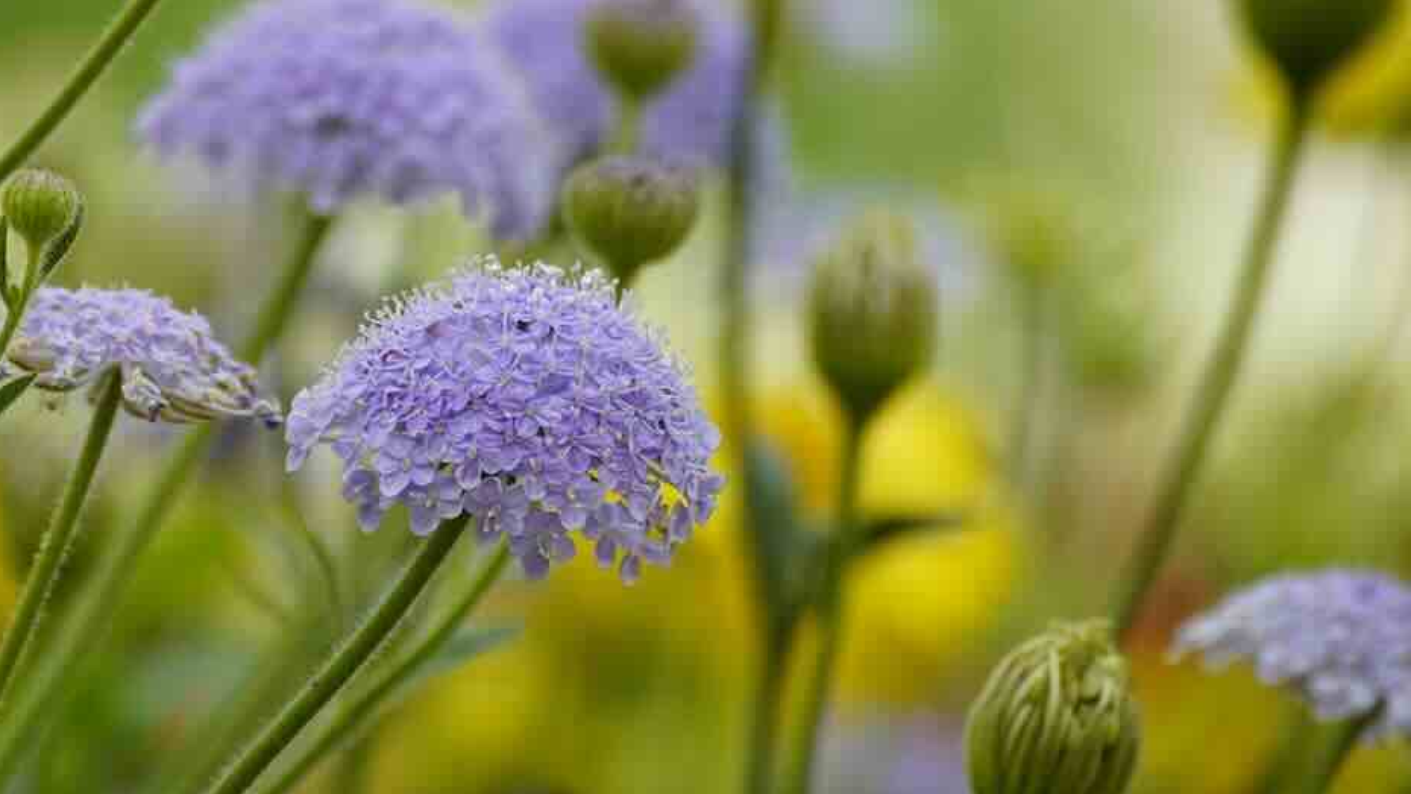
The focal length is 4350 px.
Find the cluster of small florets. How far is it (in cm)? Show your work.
Pixel: (518, 421)
Opposite edges: (326, 375), (721, 480)
Span in pixels = sqrt((721 - 326)^2 + (480 - 375)^2) = 409 px
Actual span ≈ 3.7 cm
Distance from the camera = focal length * actual span / span in pixels = 4350 * 3.7 / 409 = 39.4 cm
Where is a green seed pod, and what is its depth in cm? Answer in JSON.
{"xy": [1053, 737], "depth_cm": 44.3}
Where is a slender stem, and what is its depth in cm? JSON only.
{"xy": [56, 658], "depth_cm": 51.4}
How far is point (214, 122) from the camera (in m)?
0.52
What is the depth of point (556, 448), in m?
0.39
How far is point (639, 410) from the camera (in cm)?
39.8
